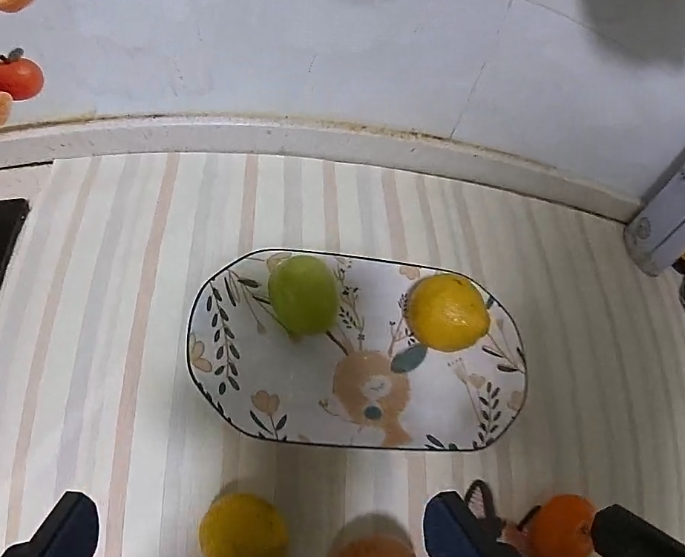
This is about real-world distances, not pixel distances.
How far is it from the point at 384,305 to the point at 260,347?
0.11 metres

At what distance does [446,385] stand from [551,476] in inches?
5.22

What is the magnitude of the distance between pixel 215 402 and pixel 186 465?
0.179 ft

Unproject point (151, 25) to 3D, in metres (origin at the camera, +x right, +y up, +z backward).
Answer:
(-0.150, 0.231, -0.331)

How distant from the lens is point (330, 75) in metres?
0.41

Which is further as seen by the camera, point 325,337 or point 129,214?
point 129,214

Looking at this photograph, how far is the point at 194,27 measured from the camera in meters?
0.34

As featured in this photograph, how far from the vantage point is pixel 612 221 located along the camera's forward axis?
0.56m

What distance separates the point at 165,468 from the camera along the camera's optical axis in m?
0.29

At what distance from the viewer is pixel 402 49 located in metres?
0.38

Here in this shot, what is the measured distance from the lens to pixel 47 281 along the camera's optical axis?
1.134 feet

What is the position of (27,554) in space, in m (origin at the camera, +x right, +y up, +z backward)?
(-0.063, -0.055, -0.063)

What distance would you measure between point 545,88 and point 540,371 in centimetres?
28.2

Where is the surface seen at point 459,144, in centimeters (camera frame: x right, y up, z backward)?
(13.2, 15.1, -48.3)

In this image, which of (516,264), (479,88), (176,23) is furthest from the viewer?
(516,264)

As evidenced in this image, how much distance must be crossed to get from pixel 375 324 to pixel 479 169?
0.24m

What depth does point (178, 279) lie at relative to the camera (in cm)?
37.2

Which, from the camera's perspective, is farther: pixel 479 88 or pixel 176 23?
pixel 479 88

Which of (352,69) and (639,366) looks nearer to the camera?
(352,69)

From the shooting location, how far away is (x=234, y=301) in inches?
14.04

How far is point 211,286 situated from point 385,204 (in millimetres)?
206

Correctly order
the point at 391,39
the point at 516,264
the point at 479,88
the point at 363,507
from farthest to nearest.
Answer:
the point at 516,264 → the point at 479,88 → the point at 391,39 → the point at 363,507

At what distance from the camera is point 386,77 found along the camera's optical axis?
409 mm
